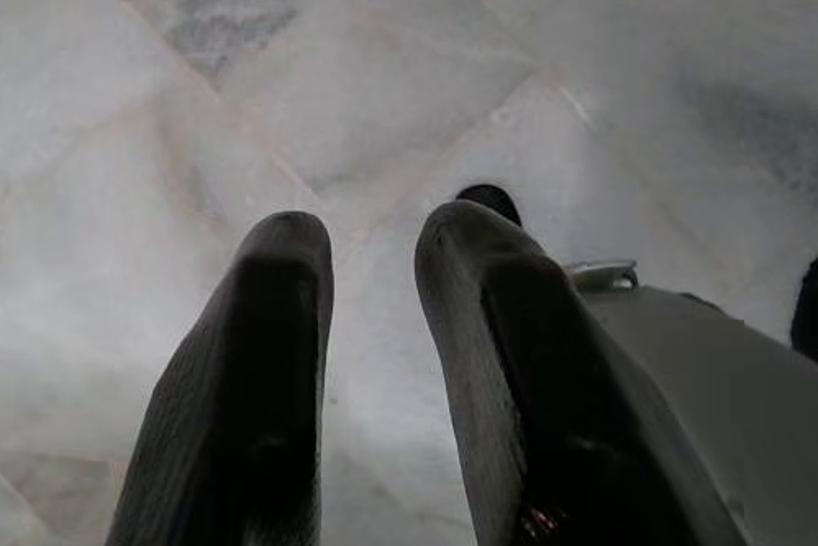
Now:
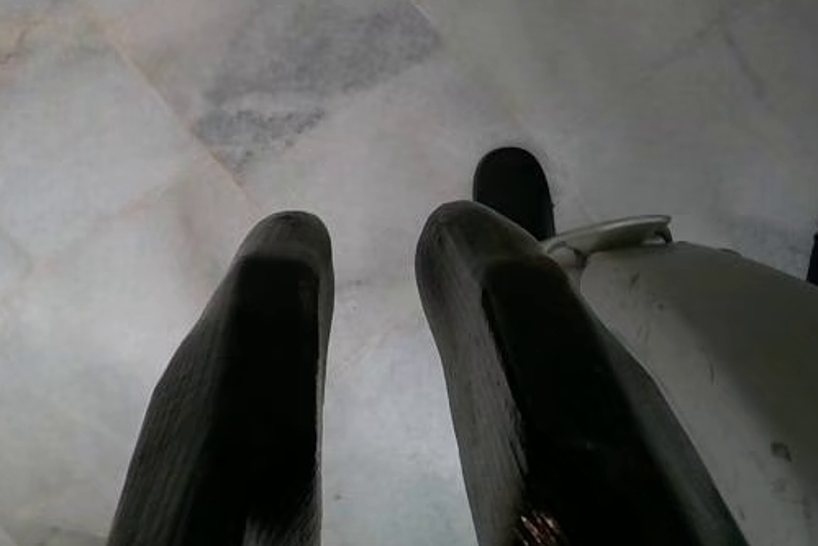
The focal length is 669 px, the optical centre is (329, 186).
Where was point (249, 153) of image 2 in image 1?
[224, 58]
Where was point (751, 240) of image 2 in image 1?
[720, 106]
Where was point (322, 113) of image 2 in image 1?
[293, 13]
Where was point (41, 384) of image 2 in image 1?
[24, 308]
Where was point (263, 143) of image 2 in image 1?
[236, 47]
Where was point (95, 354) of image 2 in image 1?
[78, 273]
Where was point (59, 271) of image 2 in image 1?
[39, 191]
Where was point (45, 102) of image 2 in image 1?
[19, 23]
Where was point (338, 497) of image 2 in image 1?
[328, 399]
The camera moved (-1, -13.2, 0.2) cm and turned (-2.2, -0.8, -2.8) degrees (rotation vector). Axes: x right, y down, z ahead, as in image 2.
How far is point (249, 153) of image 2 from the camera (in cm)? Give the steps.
In image 1: (224, 58)
Lens distortion: small
Without the rotation = (224, 58) rotated by (2.2, 0.8, 2.8) degrees = (240, 27)
Parallax in y = 27 - 153 = -126 px
Pixels from centre = 27 - 186 = -159 px
Depth = (focal length * move down - pixels from centre * move ahead) / parallax = (669 * (-13.2) - (-159) * 0.2) / (-126) = (-8830.8 - (-31.8)) / (-126) = -8799 / (-126) = 69.8 cm
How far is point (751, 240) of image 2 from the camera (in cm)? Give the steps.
In image 1: (720, 106)
Lens distortion: small
Without the rotation = (720, 106) rotated by (2.2, 0.8, 2.8) degrees = (739, 99)
Parallax in y = 99 - 240 = -141 px
Pixels from centre = 99 - 186 = -87 px
Depth = (focal length * move down - pixels from centre * move ahead) / parallax = (669 * (-13.2) - (-87) * 0.2) / (-141) = (-8830.8 - (-17.4)) / (-141) = -8813.4 / (-141) = 62.5 cm
